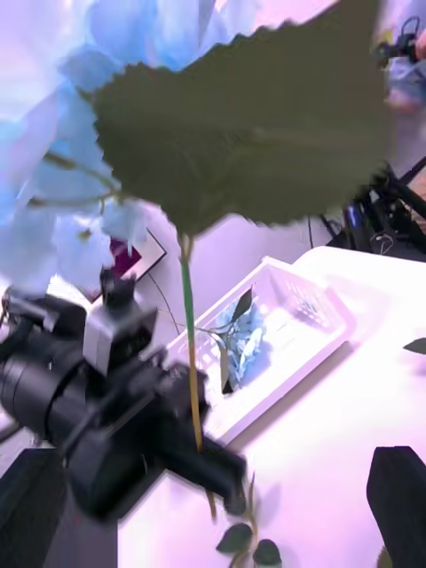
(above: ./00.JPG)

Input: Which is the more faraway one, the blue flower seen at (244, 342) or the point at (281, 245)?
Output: point at (281, 245)
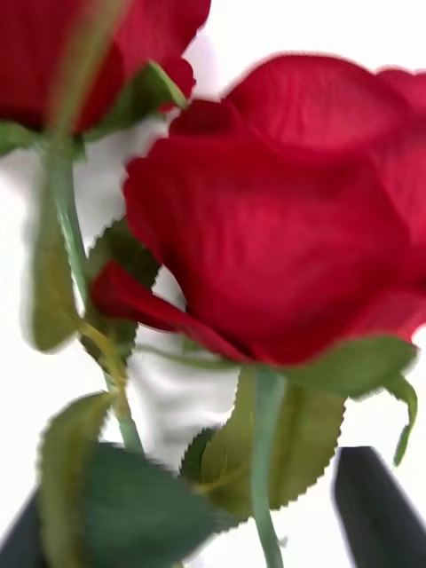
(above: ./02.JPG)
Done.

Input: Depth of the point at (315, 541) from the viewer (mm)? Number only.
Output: 142
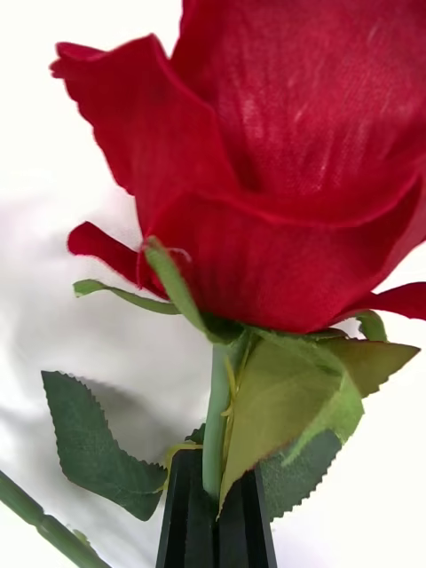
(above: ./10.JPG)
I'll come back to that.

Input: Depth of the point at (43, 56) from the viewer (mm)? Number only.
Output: 111
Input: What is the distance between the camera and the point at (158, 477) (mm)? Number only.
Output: 114
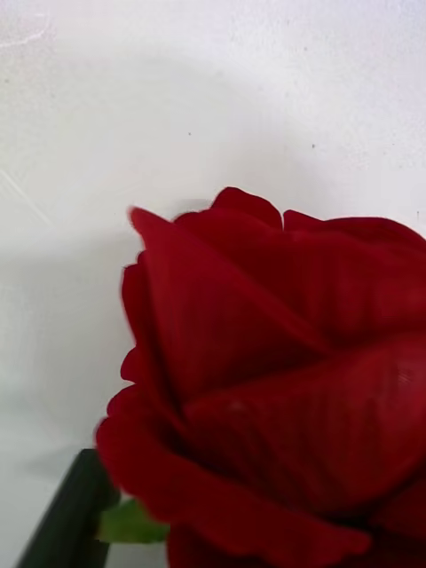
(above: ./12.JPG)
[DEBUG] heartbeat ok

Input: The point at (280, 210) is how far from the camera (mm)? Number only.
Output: 104
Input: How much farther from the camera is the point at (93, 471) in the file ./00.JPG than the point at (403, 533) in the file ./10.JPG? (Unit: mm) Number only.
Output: 69
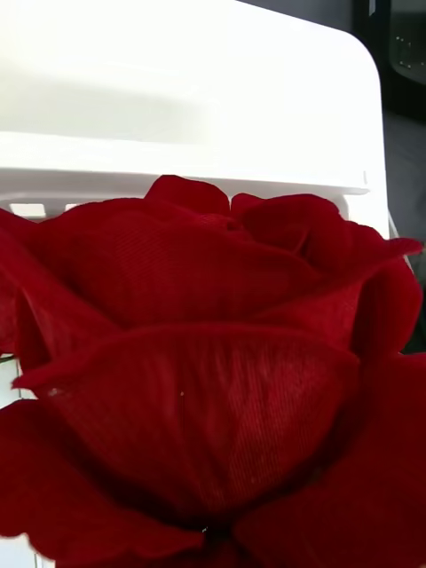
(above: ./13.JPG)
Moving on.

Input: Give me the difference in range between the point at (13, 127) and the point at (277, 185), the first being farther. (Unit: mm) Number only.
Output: 52
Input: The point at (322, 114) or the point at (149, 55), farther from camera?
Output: point at (322, 114)
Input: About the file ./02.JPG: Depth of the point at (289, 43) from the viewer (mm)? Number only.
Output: 118
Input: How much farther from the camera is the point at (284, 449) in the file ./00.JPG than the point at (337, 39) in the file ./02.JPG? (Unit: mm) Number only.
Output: 395
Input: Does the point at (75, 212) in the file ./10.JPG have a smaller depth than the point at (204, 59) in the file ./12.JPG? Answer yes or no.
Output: no
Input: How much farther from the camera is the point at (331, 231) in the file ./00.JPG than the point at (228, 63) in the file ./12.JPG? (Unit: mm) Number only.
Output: 2424
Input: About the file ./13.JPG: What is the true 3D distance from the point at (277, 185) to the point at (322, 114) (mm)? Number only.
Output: 207
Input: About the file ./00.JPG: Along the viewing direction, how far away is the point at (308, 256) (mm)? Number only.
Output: 941
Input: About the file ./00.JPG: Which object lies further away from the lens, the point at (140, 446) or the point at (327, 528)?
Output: point at (327, 528)
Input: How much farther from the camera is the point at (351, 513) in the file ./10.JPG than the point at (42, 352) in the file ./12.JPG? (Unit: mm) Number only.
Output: 22
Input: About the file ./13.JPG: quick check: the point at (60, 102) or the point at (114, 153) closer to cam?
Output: point at (114, 153)
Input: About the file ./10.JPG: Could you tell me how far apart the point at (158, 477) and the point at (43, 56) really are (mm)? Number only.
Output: 142
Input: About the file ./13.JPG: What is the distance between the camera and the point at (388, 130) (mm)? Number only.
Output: 1067
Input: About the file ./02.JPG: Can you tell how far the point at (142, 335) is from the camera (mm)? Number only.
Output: 131
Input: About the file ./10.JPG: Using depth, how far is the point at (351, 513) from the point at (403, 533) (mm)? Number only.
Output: 19
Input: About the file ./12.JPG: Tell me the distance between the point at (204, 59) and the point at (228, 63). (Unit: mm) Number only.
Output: 7
